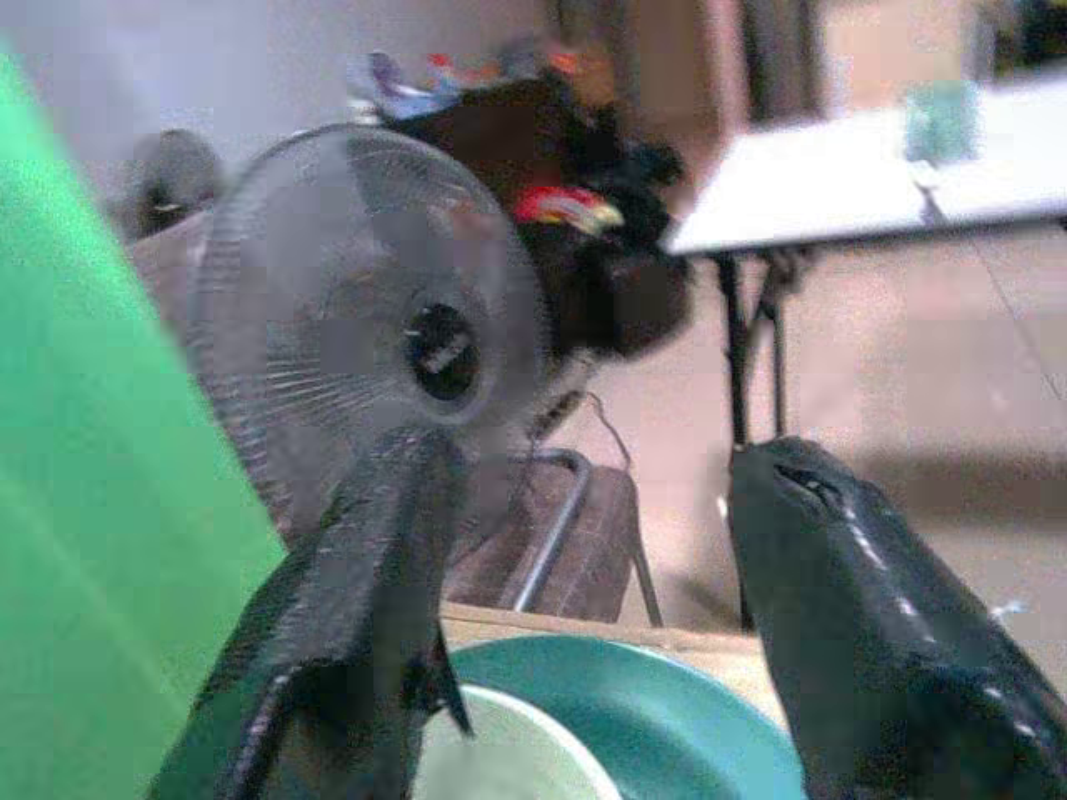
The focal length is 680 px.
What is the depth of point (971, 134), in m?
0.823
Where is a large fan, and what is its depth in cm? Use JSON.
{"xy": [369, 304], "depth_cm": 58.9}
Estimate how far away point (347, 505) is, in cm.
7.4
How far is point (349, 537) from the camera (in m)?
0.069
